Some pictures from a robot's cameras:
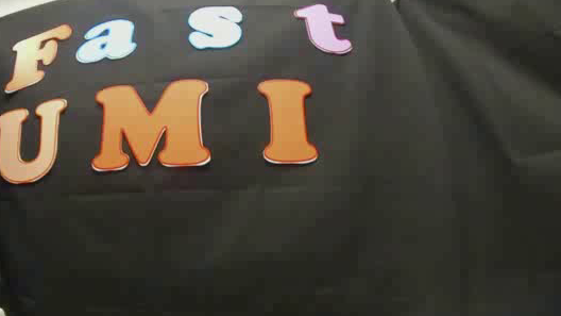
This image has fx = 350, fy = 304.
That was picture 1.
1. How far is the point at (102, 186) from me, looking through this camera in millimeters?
The camera sees the point at (102, 186) at a depth of 1039 mm.
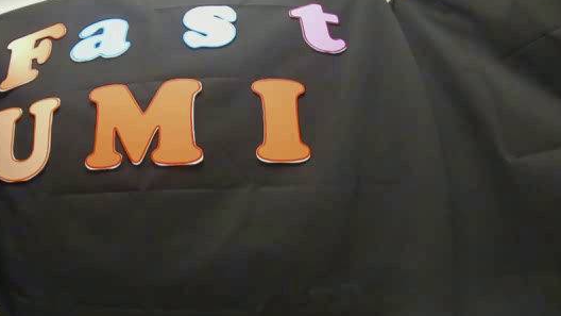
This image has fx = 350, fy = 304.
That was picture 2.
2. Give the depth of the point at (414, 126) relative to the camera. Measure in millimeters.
Measured from the camera, the point at (414, 126) is 1200 mm away.
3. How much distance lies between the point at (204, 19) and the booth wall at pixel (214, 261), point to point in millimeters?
The estimated distance from the booth wall at pixel (214, 261) to the point at (204, 19) is 1067 mm.
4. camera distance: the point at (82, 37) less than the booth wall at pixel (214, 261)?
nope
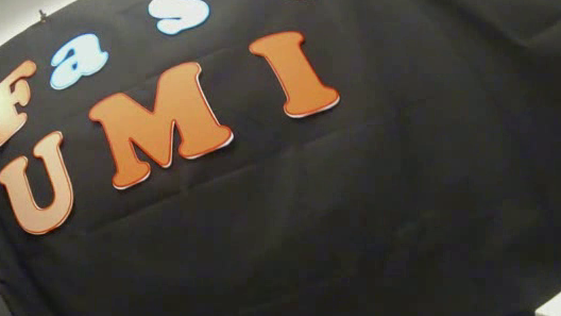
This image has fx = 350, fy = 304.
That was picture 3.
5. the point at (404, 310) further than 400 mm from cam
yep
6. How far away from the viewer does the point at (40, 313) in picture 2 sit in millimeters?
Looking through the camera, the point at (40, 313) in picture 2 is about 876 mm away.
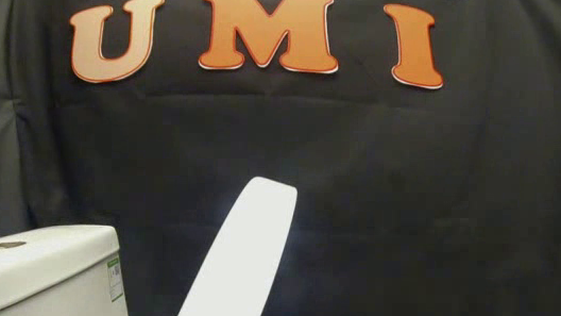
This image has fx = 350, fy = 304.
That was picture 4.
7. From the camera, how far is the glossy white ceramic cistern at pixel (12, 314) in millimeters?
The photo places the glossy white ceramic cistern at pixel (12, 314) at a depth of 215 mm.
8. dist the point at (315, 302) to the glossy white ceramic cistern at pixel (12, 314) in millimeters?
A straight line from the point at (315, 302) to the glossy white ceramic cistern at pixel (12, 314) would be 886 mm long.
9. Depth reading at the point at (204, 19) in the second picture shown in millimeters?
The point at (204, 19) in the second picture shown appears at a camera distance of 1304 mm.
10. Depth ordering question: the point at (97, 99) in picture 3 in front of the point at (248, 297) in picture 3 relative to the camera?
nope
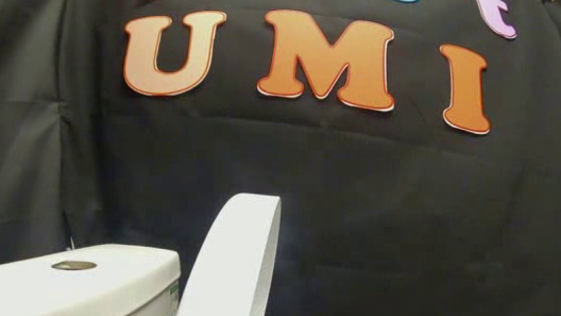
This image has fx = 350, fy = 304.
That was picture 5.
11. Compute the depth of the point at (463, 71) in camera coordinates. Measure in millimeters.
In camera coordinates, the point at (463, 71) has a depth of 1024 mm.
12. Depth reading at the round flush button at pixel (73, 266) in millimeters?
The distance from the camera to the round flush button at pixel (73, 266) is 296 mm.
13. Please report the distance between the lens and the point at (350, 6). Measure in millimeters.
Along the camera's viewing axis, the point at (350, 6) is 1081 mm out.
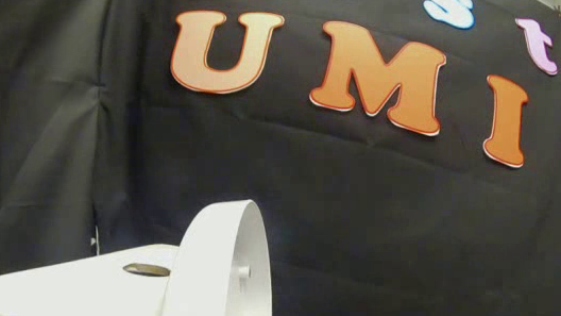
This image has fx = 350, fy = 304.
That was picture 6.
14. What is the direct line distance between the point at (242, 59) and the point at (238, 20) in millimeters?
Going straight from the point at (242, 59) to the point at (238, 20) covers 185 mm.
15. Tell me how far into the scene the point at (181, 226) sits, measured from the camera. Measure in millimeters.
In this image, the depth of the point at (181, 226) is roughly 992 mm.
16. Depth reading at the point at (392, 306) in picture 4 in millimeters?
From where the picture was taken, the point at (392, 306) in picture 4 is about 953 mm away.
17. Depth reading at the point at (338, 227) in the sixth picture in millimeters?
The estimated depth of the point at (338, 227) in the sixth picture from the camera is 958 mm.
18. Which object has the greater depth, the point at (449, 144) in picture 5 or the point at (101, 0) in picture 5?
Ranking the point at (449, 144) in picture 5 and the point at (101, 0) in picture 5 by depth, the farther comes out as the point at (101, 0) in picture 5.
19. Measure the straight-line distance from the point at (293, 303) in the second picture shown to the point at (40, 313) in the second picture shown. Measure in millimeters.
Measured point to point, the point at (293, 303) in the second picture shown and the point at (40, 313) in the second picture shown are 887 mm apart.
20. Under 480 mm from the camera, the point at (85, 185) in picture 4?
nope
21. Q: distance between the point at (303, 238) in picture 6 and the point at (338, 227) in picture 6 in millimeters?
The distance separating the point at (303, 238) in picture 6 and the point at (338, 227) in picture 6 is roughly 107 mm.
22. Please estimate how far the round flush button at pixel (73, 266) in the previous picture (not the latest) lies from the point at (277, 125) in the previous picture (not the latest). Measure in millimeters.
distance from the round flush button at pixel (73, 266) in the previous picture (not the latest) to the point at (277, 125) in the previous picture (not the latest) is roughly 784 mm
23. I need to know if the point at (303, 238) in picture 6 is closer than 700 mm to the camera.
nope
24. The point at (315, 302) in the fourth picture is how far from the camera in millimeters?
The point at (315, 302) in the fourth picture is at a depth of 953 mm.
